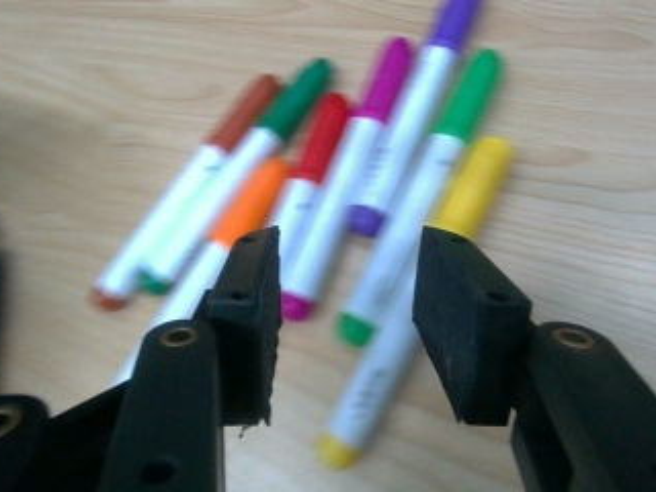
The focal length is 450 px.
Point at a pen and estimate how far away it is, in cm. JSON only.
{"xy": [460, 117], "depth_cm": 17.7}
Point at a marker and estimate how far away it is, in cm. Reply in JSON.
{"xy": [115, 285], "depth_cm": 19.6}
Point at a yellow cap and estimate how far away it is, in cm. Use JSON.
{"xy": [460, 210], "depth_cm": 16.4}
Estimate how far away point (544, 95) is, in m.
0.187
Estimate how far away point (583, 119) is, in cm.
17.9
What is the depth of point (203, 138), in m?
0.231
